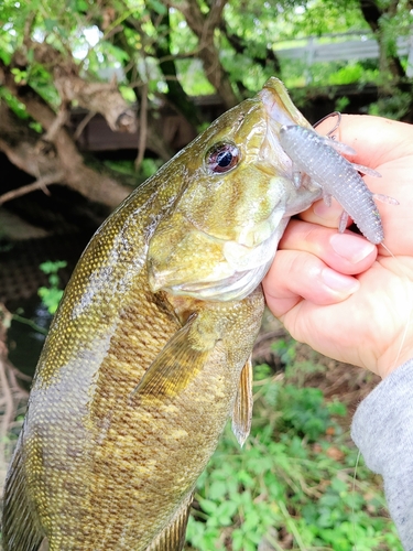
Input: Figure out the depth difference between the spot at pixel (119, 294) and the closer gray swimbait lure near (335, 177)
Roughly is fine.
Output: 6 cm
Input: How far away does the spot at pixel (287, 246) sit from the point where this was shot? Roughly is fine.
Output: 29 cm
Input: Tell me the distance from the camera to the spot at pixel (102, 463). Roughly is fine.
Output: 31 cm
Input: Find out if the spot at pixel (131, 432) is farther than 50 cm from the camera
(yes/no)
Output: No
Input: I want to know how far the spot at pixel (287, 246) is from the gray swimbait lure near (335, 177). Roughly is fine.
Output: 6 cm
